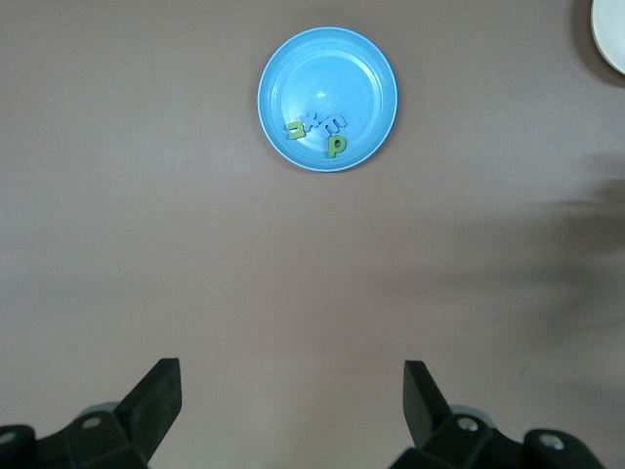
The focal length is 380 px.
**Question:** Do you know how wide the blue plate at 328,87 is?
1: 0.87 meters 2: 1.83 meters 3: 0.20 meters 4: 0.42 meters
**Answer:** 3: 0.20 meters

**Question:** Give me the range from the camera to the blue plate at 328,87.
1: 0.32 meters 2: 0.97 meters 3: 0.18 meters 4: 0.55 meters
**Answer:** 4: 0.55 meters

